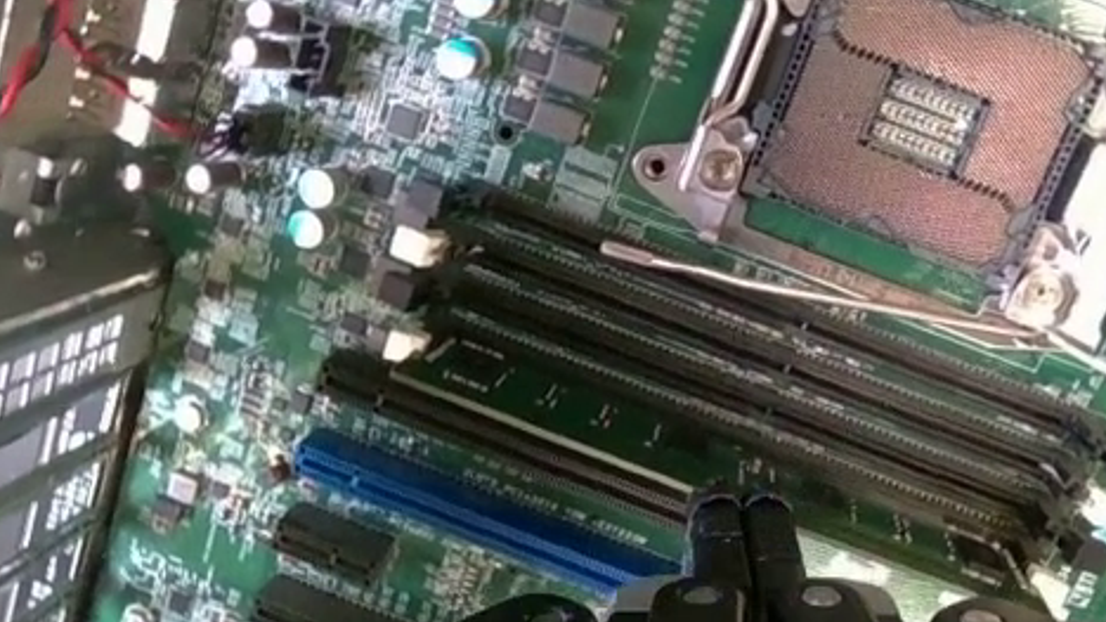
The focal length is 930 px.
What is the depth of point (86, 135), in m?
0.192
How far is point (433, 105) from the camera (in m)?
0.196
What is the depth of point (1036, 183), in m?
0.185
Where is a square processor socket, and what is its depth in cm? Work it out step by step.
Pixel: (927, 109)
Edge pixels: (784, 68), (1067, 170)
Size in the image = sqrt((1067 - 784)^2 + (170 - 68)^2) = 301 px
Physical size: about 5.9 cm
Distance = focal length * physical size / size in the image = 930 * 5.9 / 301 = 18.2 cm
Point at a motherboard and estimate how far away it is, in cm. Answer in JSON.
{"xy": [854, 98], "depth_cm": 18.5}
